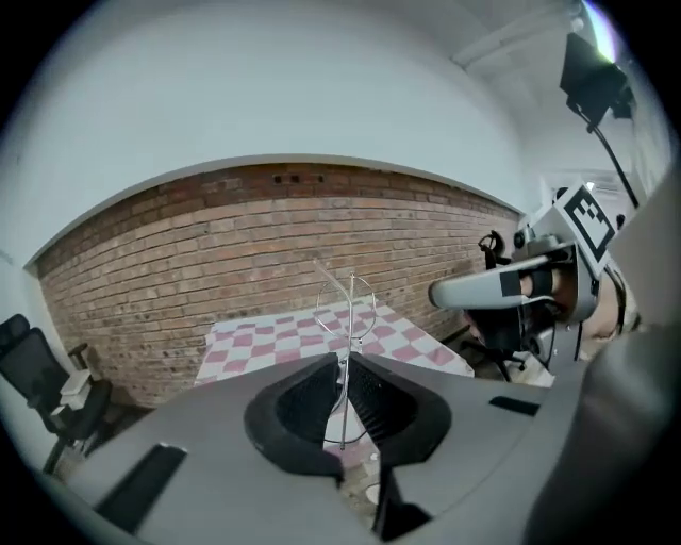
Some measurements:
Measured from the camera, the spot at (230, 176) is 54 centimeters away.
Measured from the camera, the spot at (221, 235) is 59 centimeters away.
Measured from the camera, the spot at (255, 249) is 66 centimeters away.
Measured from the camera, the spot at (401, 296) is 102 centimeters away.
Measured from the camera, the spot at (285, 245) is 70 centimeters away.
